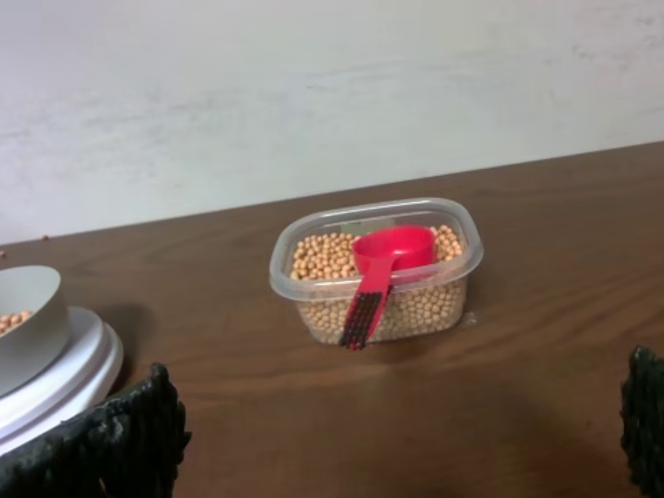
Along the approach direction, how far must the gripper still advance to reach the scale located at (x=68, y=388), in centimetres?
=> The approach depth from the fingertips to the scale located at (x=68, y=388) is about 16.6 centimetres.
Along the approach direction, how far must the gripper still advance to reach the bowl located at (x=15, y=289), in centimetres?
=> The approach depth from the fingertips to the bowl located at (x=15, y=289) is about 23.6 centimetres.
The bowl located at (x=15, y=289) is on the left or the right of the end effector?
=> Relative to my fingers, the bowl located at (x=15, y=289) is on my left.
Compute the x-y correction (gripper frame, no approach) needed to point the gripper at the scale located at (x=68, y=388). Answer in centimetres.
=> The in-plane displacement from the gripper axis to the scale located at (x=68, y=388) amounts to 22.4 centimetres left and 14.5 centimetres down.
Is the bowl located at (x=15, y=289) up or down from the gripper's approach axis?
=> To aim directly at the bowl located at (x=15, y=289), the end effector must shift, in its own frame, down.
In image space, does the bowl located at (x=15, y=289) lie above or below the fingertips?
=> In the photo, the bowl located at (x=15, y=289) is above the fingertips.
